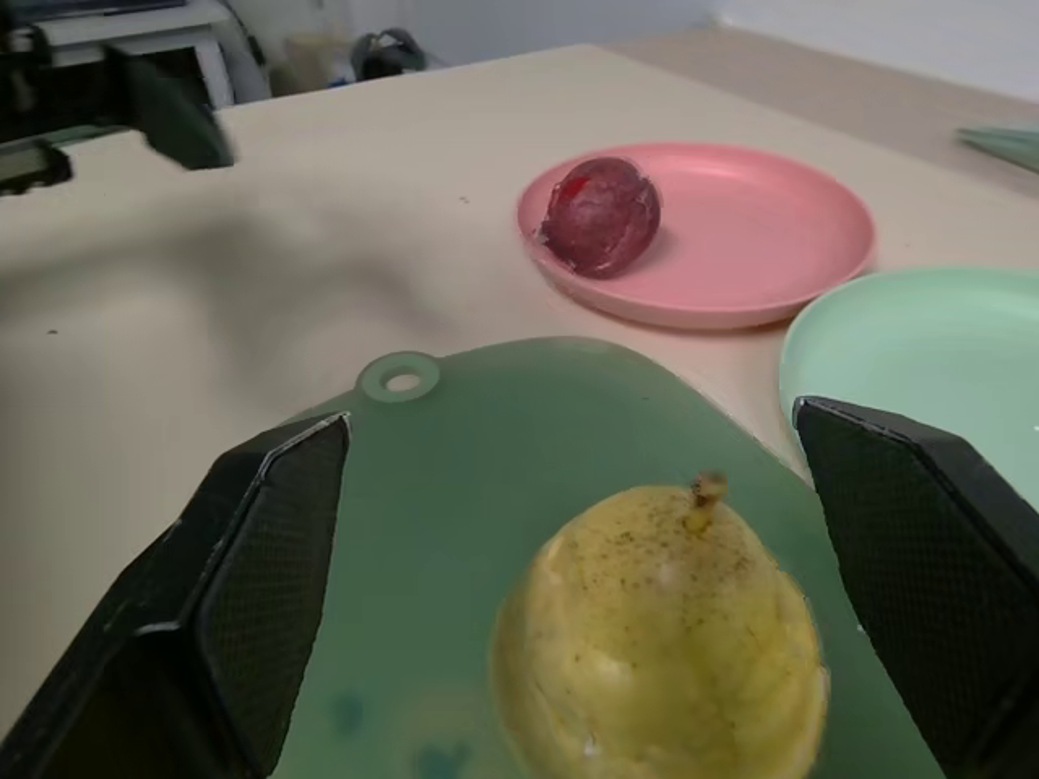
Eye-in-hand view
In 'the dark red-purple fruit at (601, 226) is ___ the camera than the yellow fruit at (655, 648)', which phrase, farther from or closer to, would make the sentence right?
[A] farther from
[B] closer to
A
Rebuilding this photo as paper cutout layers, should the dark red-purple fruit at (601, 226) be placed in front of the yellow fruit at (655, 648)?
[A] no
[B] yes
A
